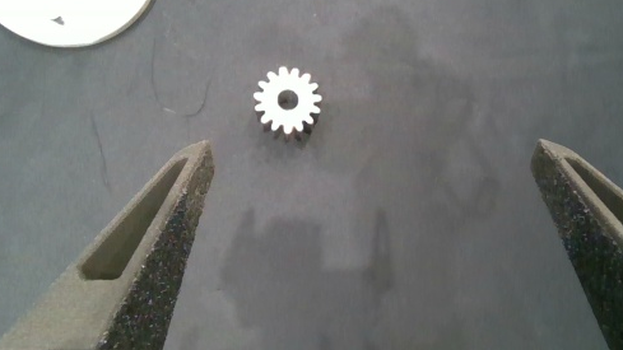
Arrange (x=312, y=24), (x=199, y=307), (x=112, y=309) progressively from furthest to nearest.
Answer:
(x=312, y=24) → (x=199, y=307) → (x=112, y=309)

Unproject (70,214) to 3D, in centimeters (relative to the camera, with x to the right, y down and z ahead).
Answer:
(-18.0, 3.0, 31.9)

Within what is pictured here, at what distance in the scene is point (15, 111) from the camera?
32.5 centimetres

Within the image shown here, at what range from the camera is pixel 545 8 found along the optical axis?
353mm

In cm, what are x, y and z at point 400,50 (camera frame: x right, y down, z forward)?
(7.5, -10.5, 34.2)

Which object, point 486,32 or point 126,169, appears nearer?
point 126,169

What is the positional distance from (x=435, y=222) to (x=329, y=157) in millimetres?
101

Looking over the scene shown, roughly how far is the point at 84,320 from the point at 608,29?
1.457 ft

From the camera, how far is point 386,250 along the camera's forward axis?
0.327m

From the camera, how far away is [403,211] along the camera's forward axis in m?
0.331

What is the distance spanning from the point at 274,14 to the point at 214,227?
0.585 ft

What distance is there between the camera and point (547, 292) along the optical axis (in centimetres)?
33.0

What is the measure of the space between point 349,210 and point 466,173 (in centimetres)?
10.3

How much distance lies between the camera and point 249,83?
1.096 feet

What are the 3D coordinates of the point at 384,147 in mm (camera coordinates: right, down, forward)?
(59, -23, 335)

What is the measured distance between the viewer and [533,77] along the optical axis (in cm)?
34.6

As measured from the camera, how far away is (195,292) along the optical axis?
318 mm

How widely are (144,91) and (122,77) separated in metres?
0.020

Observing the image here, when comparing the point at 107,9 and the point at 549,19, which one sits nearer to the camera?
the point at 107,9

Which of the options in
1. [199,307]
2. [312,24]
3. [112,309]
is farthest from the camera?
[312,24]

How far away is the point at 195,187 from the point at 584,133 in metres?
0.356

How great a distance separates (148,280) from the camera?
0.084 m
